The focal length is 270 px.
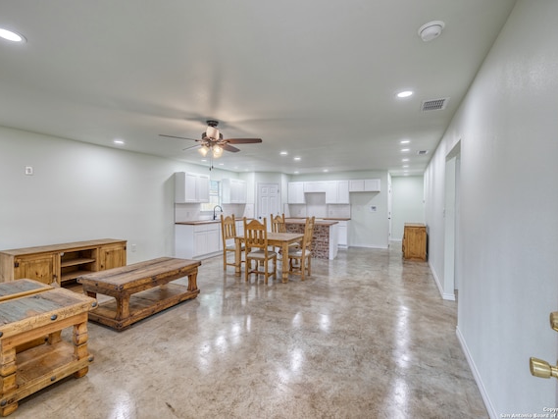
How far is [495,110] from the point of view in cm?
174

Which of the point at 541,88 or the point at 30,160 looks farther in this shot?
the point at 30,160

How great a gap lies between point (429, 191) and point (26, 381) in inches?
279

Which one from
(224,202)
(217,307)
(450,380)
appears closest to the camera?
(450,380)

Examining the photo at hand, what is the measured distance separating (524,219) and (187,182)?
5.95m

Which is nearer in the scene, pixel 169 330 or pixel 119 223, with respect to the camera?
pixel 169 330

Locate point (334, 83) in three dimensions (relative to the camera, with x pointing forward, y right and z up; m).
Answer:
(2.37, 0.49, 1.11)

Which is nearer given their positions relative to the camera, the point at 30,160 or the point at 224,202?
the point at 30,160

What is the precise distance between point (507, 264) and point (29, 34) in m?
3.16

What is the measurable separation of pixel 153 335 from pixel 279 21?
2952mm

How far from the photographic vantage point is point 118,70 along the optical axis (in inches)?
81.9

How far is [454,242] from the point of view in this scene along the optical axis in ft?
12.4

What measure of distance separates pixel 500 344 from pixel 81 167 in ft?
18.8

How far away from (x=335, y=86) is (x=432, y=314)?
113 inches

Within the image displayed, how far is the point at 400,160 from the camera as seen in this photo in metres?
6.48

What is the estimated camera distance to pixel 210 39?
1.70 m

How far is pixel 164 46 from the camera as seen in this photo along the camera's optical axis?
1.77 metres

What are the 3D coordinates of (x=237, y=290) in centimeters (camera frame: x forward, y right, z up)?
(410, -64, -126)

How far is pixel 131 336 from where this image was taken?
267cm

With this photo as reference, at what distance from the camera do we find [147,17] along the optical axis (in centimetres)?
149

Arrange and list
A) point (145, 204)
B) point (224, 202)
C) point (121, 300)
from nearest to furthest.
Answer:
point (121, 300) < point (145, 204) < point (224, 202)

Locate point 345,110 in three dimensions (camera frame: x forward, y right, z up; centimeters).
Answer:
(304, 75, 112)

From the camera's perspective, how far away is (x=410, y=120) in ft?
11.1
